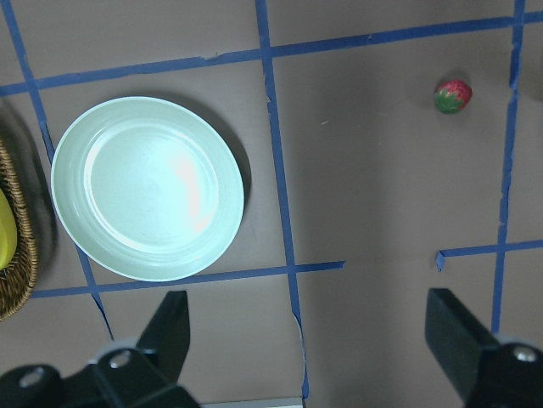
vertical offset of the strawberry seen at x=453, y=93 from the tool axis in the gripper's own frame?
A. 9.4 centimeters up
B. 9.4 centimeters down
A
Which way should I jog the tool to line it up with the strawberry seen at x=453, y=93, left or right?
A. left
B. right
B
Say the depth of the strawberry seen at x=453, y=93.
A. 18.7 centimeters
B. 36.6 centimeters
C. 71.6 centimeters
B
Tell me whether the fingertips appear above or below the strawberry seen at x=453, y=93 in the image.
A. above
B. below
B
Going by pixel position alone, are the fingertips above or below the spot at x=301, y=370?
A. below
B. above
B
